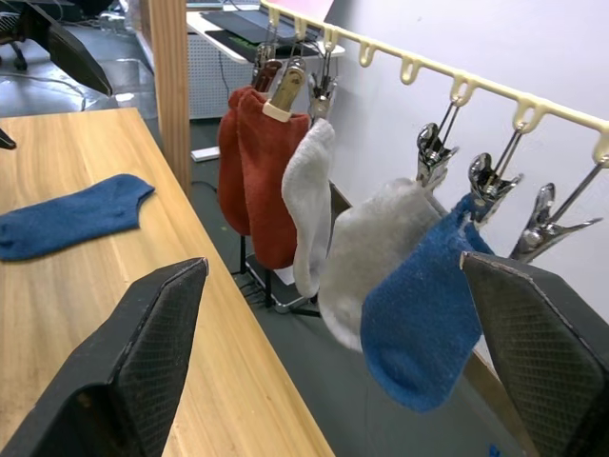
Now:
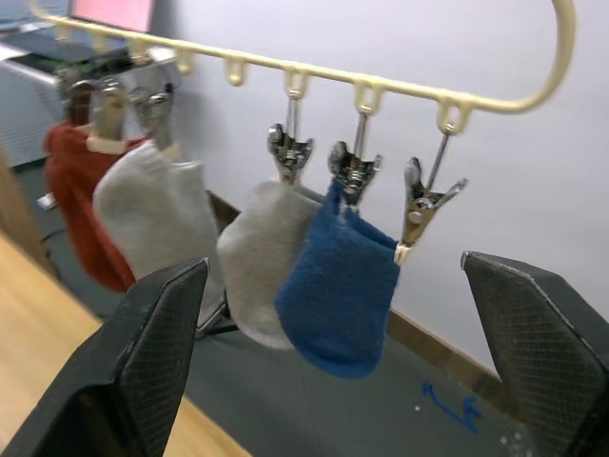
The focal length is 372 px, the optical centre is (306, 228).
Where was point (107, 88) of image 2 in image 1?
[294, 66]
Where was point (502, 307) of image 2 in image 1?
on the gripper
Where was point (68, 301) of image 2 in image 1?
[203, 233]
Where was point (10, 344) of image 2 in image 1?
[157, 251]
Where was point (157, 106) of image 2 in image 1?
[331, 91]
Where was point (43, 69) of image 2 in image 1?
[231, 45]
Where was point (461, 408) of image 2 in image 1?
out of view
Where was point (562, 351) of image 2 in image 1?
on the gripper
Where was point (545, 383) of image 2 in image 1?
on the gripper
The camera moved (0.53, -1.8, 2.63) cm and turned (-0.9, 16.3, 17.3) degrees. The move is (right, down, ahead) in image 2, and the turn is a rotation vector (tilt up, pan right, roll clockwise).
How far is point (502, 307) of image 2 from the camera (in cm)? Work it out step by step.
Match in image 1: it moves with the camera, so can't triangulate
Depth ≈ 8.7 cm
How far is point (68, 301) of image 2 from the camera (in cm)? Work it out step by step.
Match in image 1: (203, 233)
Lens distortion: small
With the camera's turn undone = (203, 233) rotated by (0.9, -16.3, -17.3) degrees = (84, 279)
Disparity in y = 279 - 301 = -22 px
Pixels from centre = 279 - 228 = 51 px
Depth = (focal length * move down - pixels from centre * move ahead) / disparity = (372 * (-1.8) - 51 * 2.63) / (-22) = (-669.6 - 134.13) / (-22) = -803.73 / (-22) = 36.5 cm
